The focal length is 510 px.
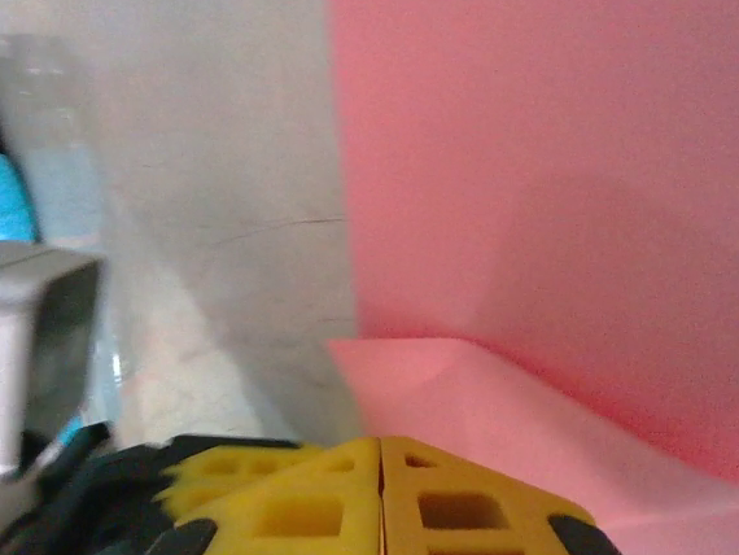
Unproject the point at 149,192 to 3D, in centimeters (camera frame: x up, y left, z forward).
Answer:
(3.5, 9.0, 20.7)

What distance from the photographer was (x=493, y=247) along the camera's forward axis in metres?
0.100

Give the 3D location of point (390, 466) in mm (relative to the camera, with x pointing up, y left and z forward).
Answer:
(-29, -3, 77)

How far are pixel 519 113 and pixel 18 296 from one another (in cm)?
10.1

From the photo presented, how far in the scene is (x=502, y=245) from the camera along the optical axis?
3.87 inches

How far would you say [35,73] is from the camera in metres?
0.267

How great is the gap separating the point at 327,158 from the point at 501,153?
0.159 feet

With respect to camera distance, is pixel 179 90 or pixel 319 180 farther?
pixel 179 90

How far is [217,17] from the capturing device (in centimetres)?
14.2

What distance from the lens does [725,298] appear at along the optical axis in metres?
0.074

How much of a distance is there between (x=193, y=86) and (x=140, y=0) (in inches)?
1.55

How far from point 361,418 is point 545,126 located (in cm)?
9.7

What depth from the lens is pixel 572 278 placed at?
0.090 meters

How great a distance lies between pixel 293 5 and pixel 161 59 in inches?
2.89

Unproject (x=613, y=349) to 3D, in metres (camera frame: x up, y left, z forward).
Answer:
(-0.013, -0.043, 0.089)

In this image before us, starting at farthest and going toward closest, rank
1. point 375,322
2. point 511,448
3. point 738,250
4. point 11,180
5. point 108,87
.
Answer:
point 11,180 → point 108,87 → point 375,322 → point 511,448 → point 738,250

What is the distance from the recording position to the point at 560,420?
10.0 centimetres

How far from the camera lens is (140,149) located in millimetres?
202

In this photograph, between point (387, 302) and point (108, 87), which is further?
point (108, 87)

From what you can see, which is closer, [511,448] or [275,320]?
[511,448]

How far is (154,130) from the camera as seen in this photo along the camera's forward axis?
0.620 ft

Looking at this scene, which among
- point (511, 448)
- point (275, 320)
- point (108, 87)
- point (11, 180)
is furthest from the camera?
point (11, 180)

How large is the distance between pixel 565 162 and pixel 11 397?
115 mm
